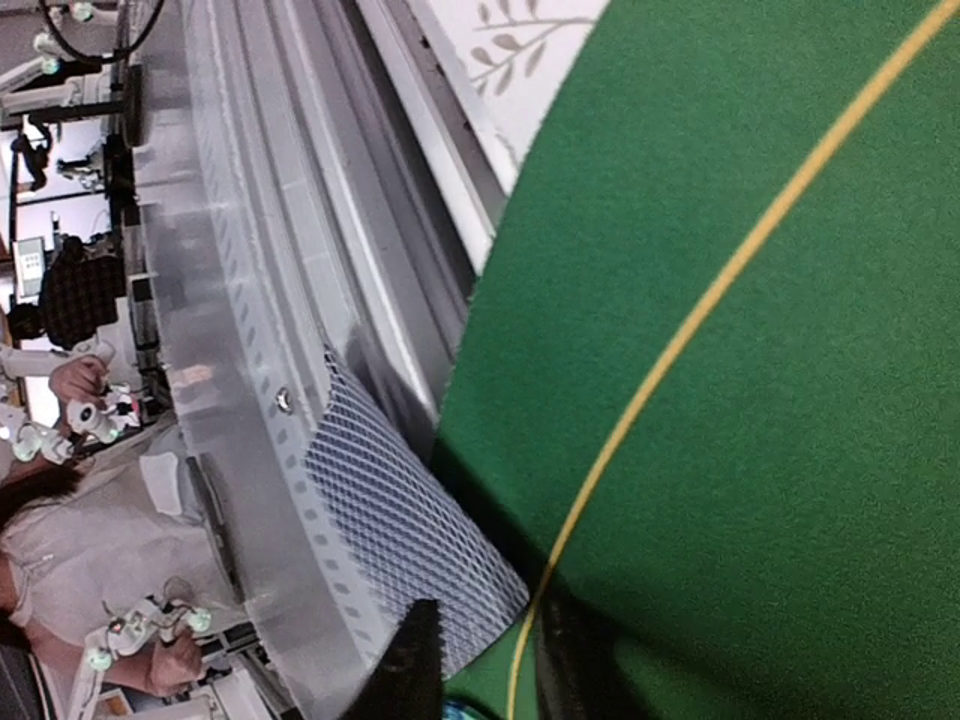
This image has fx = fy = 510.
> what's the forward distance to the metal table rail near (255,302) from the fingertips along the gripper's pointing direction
0.117 m
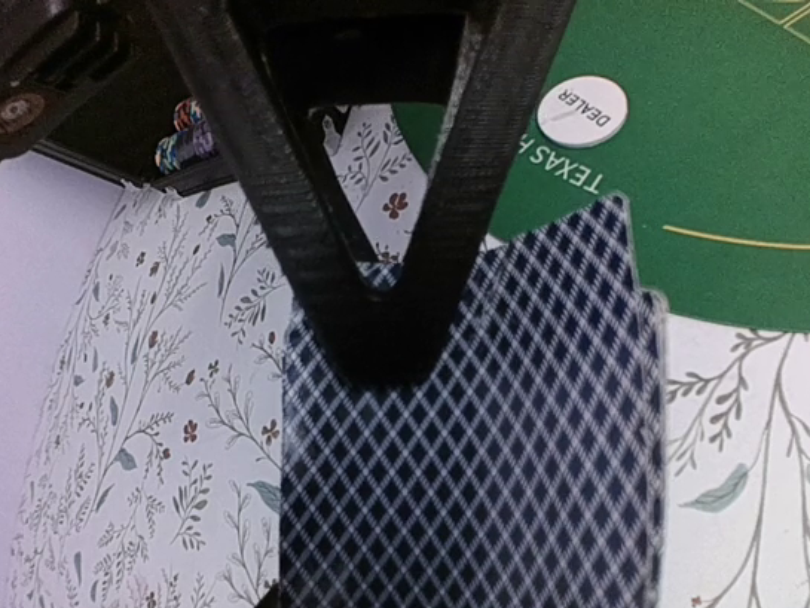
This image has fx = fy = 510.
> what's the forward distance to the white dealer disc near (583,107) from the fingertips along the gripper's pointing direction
0.199 m
